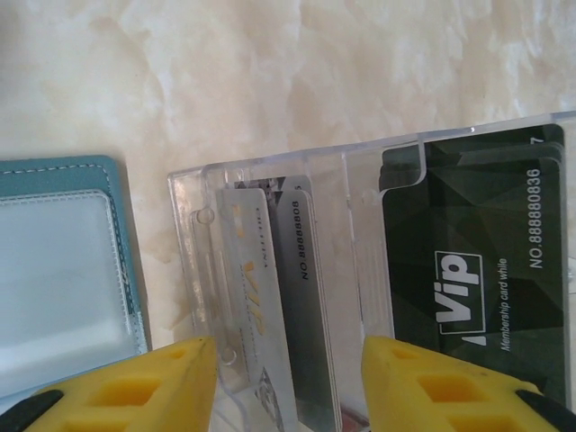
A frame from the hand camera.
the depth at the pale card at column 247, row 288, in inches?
4.7 in

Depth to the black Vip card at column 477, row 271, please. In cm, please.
10.6 cm

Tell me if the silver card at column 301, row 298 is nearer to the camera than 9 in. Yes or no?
yes

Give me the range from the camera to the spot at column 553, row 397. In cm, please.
9.7 cm

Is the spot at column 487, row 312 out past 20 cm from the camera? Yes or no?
no

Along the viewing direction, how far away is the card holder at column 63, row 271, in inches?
4.5 in

